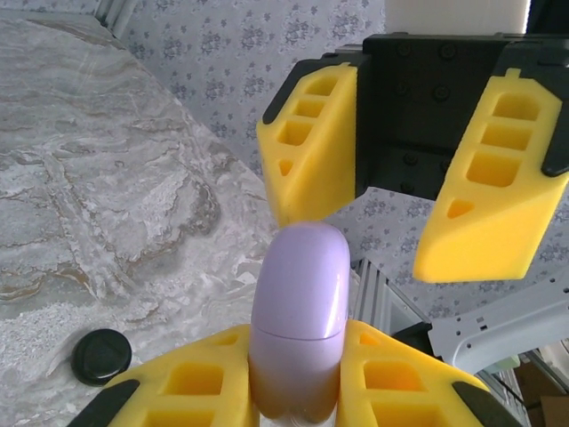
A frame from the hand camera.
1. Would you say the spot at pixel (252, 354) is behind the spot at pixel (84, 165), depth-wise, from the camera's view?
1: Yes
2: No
2
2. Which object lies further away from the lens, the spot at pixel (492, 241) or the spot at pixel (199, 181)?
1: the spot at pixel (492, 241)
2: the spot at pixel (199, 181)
2
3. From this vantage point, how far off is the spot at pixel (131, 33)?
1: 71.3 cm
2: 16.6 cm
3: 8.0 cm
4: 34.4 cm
1
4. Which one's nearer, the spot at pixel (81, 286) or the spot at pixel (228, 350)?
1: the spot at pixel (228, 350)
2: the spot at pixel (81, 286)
1
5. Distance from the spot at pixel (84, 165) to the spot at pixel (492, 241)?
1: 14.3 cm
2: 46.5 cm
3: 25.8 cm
2
